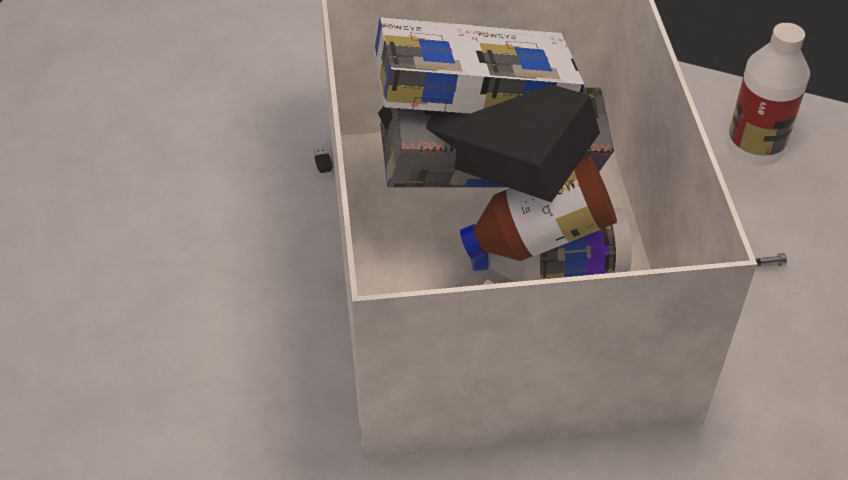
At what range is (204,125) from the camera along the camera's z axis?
1295mm

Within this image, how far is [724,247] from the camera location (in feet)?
3.09

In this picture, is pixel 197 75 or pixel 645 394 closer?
pixel 645 394

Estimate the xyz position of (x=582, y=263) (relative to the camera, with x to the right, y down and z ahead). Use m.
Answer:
(0.147, 0.022, 1.108)

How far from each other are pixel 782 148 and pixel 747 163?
1.51 inches

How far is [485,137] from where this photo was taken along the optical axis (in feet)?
3.35

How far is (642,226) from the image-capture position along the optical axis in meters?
1.18

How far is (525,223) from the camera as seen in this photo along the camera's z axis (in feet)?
3.41

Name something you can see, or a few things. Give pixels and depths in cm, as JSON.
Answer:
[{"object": "bottle", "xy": [769, 98], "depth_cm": 118.9}]

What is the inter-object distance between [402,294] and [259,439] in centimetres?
25.4

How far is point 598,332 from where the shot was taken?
0.93 metres

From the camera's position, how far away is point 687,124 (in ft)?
3.30

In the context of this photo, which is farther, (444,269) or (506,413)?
(444,269)

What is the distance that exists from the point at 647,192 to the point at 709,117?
204 mm

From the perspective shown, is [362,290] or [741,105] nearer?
[362,290]

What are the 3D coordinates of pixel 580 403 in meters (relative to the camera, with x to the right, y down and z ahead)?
(0.131, 0.137, 1.000)

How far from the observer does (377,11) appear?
116.2 cm

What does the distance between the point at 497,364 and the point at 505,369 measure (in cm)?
1.1
